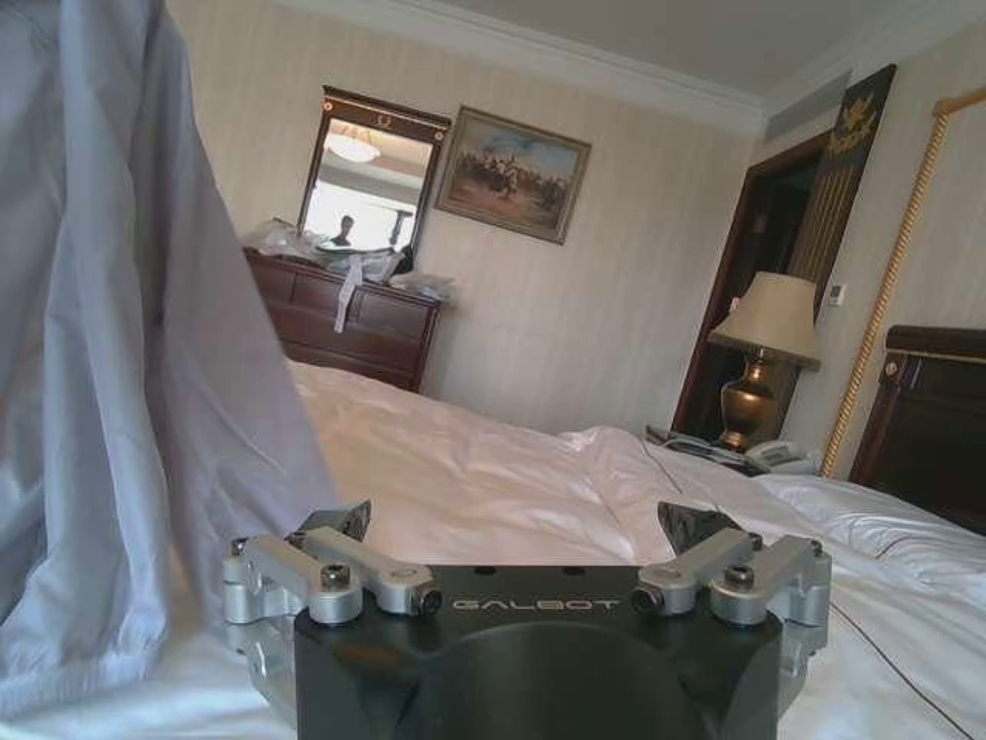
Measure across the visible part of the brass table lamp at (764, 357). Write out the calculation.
Physical size ~ 59.5 cm
Edge pixels: (759, 273), (768, 419)
Size in pixels = sqrt((768 - 759)**2 + (419 - 273)**2) = 146 px
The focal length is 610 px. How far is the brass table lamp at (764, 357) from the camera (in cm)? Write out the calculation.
Depth = focal length * physical size / size in pixels = 610 * 59.5 / 146 = 248.6 cm
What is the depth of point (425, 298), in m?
3.205
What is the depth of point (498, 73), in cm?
355.2
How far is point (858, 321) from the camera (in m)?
2.275
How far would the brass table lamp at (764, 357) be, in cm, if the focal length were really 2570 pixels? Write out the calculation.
Depth = focal length * physical size / size in pixels = 2570 * 59.5 / 146 = 1047.4 cm
